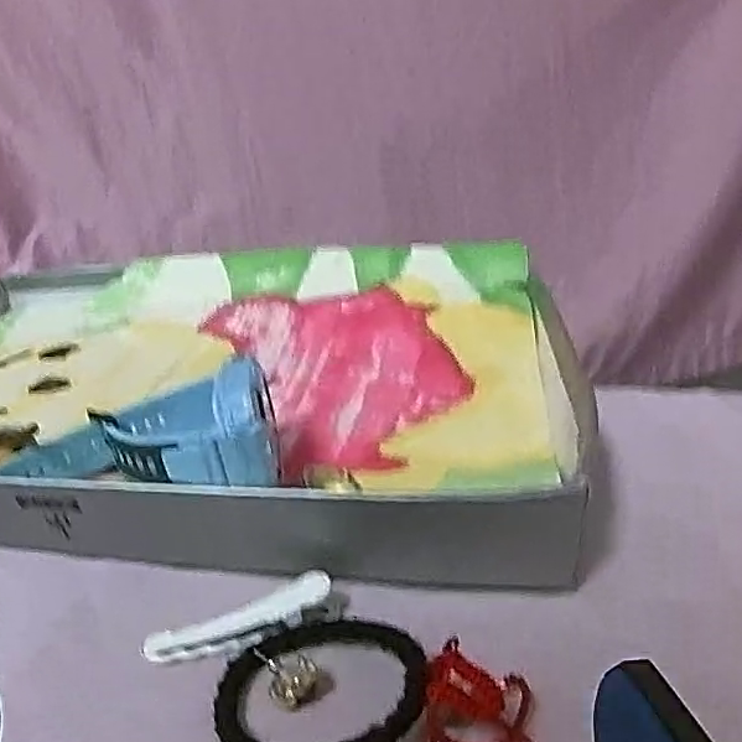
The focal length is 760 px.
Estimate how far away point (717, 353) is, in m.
0.989
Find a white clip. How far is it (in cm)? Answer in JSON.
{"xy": [307, 596], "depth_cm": 21.1}
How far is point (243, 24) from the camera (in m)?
0.914
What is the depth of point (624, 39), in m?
0.841
